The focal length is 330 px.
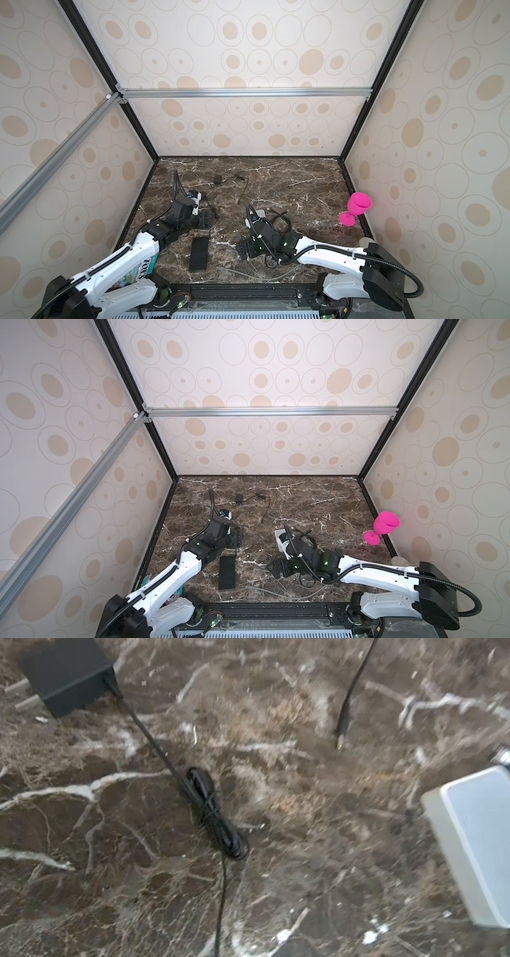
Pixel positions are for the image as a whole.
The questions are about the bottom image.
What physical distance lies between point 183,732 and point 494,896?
25.1cm

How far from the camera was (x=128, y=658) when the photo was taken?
24.5 cm

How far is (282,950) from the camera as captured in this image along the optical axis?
0.219 m

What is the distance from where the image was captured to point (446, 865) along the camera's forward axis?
0.265m

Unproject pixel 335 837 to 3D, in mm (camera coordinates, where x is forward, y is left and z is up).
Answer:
(248, -59, -28)

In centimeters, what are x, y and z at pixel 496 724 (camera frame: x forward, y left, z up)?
(31.7, -22.8, 6.5)

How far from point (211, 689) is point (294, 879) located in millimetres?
148

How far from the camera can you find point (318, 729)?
0.269m

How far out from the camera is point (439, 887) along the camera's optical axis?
0.848 ft

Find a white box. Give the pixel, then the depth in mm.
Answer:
[491, 845], 252 mm

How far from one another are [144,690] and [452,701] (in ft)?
0.905

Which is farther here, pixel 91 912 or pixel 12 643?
pixel 12 643

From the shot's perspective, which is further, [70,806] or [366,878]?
[366,878]

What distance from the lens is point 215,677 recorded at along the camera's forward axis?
25.8 cm

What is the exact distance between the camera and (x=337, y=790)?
0.259 meters

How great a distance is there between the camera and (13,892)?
190mm

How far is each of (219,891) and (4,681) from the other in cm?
19.9

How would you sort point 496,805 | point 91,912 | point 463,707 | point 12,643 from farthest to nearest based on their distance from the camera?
point 463,707 > point 496,805 > point 12,643 > point 91,912
